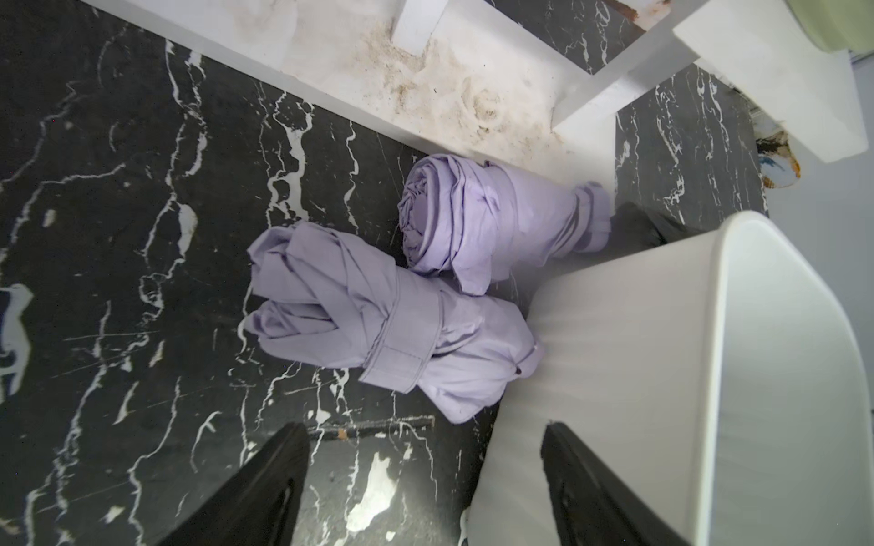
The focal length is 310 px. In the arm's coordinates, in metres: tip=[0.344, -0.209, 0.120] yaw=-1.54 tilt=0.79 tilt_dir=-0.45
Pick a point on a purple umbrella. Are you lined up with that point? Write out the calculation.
Purple umbrella: at (350, 311)
Where the gripper would land if lowered vertically: (354, 387)
Error right in the image ≈ -0.015 m
Error up in the image ≈ 0.039 m
Image right, in the arm's axes = (cos(yaw), sin(yaw)) = (cos(-1.54), sin(-1.54)) = (0.031, -1.000)
Image up, in the arm's axes = (-sin(yaw), cos(yaw)) = (1.000, 0.031)
Move = error right * image right + error up * image up = -0.015 * (0.031, -1.000) + 0.039 * (1.000, 0.031) = (0.039, 0.016) m
Target = tip + move = (0.344, -0.209) + (0.039, 0.016) = (0.383, -0.193) m
Distance to move = sqrt(0.039^2 + 0.016^2) = 0.042 m
Lined up (within 0.02 m)? 0.042 >= 0.02, so no
